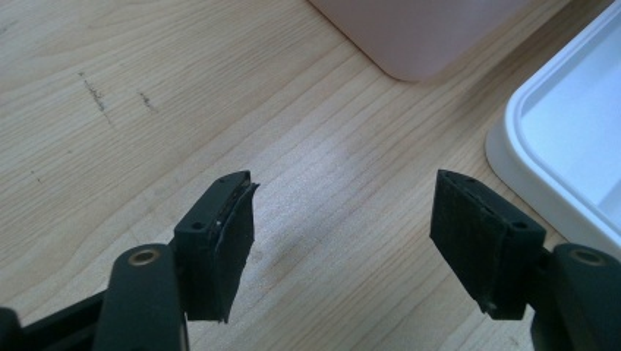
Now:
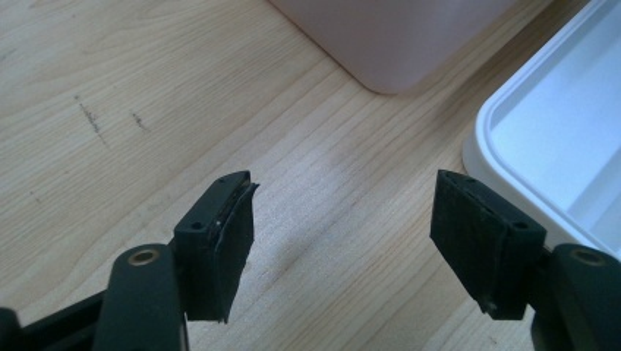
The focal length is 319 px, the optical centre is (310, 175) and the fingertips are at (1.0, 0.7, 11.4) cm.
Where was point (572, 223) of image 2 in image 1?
[602, 218]
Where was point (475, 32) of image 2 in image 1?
[503, 19]
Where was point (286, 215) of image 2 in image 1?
[300, 204]
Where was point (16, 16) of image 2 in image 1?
out of view
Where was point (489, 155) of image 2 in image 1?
[519, 146]
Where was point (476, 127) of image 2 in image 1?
[506, 117]
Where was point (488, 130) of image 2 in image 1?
[518, 120]
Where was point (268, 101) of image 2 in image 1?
[283, 84]
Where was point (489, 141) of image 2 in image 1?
[519, 131]
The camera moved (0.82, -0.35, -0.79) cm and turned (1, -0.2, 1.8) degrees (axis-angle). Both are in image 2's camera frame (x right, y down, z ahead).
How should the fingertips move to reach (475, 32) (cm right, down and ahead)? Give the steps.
In image 1: (503, 19)
Lens distortion: small
With the camera's turn undone = (503, 19) rotated by (-1, 0.2, -1.8) degrees = (498, 20)
Disparity in x = 498 - 475 = 23 px
Pixels from centre = 498 - 310 = 188 px
Depth = (focal length * move right - pixels from centre * move ahead) / disparity = (319 * 0.82 - 188 * (-0.79)) / 23 = (261.58 - (-148.52)) / 23 = 410.1 / 23 = 17.8 cm
Right of the camera = (x - centre x) * depth / focal length = (475 - 310) * 17.8 / 319 = 9.2 cm
Down from the camera = (y - centre y) * depth / focal length = (32 - 175) * 17.8 / 319 = -8.0 cm
From the fingertips = (right, down, depth) - fingertips = (9.2, -8.0, 17.8) - (1.0, 0.7, 11.4) = (8.2, -8.7, 6.4) cm
Is that point where the fingertips would close? no
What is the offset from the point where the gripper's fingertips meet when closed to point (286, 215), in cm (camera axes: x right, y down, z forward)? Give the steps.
In image 1: (300, 204)
Lens distortion: small
With the camera's turn undone = (300, 204) rotated by (-1, 0.2, -1.8) degrees = (302, 210)
Disparity in x = 302 - 286 = 16 px
Pixels from centre = 302 - 310 = -8 px
Depth = (focal length * move right - pixels from centre * move ahead) / disparity = (319 * 0.82 - (-8) * (-0.79)) / 16 = (261.58 - 6.32) / 16 = 255.26 / 16 = 16.0 cm
Right of the camera = (x - centre x) * depth / focal length = (286 - 310) * 16.0 / 319 = -1.2 cm
Down from the camera = (y - centre y) * depth / focal length = (215 - 175) * 16.0 / 319 = 2.0 cm
From the fingertips = (right, down, depth) - fingertips = (-1.2, 2.0, 16.0) - (1.0, 0.7, 11.4) = (-2.2, 1.3, 4.6) cm
Is that point where the fingertips would close? no
